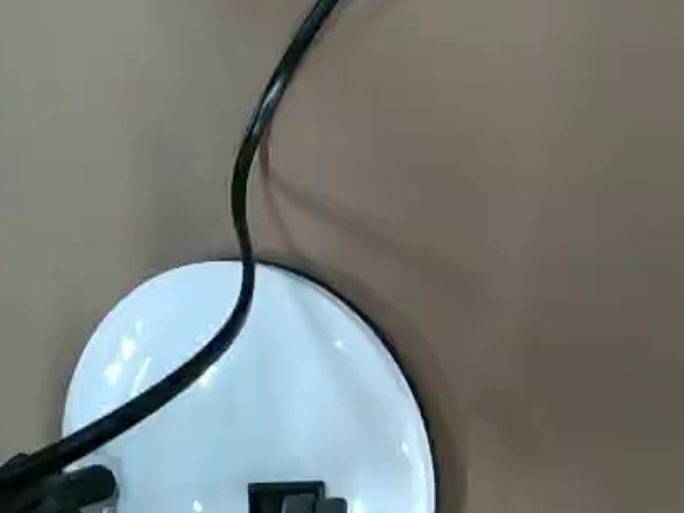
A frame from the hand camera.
farthest of the spot at pixel (347, 414) and the spot at pixel (98, 36) - The spot at pixel (98, 36).
measured depth of the spot at pixel (208, 473) - 21.0 cm.
d_depth(the spot at pixel (190, 478), the spot at pixel (609, 88)) - 2.9 cm.
the spot at pixel (190, 478) to the spot at pixel (98, 36) straight line - 16.8 cm.
